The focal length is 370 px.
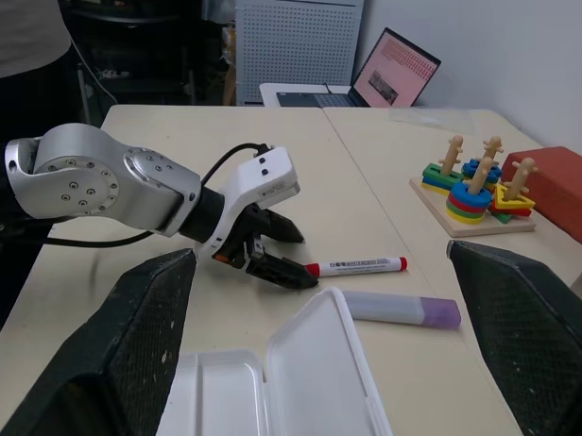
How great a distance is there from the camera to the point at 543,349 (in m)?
0.066

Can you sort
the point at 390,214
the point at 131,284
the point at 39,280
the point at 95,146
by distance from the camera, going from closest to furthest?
the point at 131,284
the point at 95,146
the point at 39,280
the point at 390,214

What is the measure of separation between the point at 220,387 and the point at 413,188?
0.385 meters

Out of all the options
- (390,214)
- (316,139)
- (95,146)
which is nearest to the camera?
(95,146)

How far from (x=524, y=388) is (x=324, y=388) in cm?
17.0

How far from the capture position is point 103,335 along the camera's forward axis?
62 mm

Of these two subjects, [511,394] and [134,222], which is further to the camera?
[134,222]

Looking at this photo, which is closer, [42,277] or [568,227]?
[42,277]

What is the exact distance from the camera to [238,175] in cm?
32.4

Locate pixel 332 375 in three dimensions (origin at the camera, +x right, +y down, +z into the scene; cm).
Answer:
(2.5, 9.4, 22.3)

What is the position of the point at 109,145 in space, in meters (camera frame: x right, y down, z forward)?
(-0.134, -0.053, 0.273)

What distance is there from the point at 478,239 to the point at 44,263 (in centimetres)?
48.6

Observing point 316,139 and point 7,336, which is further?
point 316,139

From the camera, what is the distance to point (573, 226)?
48.3cm

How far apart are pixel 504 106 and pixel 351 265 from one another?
63.9 centimetres

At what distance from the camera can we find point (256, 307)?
34.5cm

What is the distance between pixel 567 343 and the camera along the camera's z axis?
0.200 ft

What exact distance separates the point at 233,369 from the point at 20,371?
0.160 metres

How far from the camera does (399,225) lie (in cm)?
47.0

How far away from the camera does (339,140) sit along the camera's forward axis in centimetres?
63.7

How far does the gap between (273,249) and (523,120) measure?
642mm

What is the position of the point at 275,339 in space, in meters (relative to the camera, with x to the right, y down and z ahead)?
(-0.012, 0.094, 0.288)

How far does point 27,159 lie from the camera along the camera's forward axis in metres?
0.252
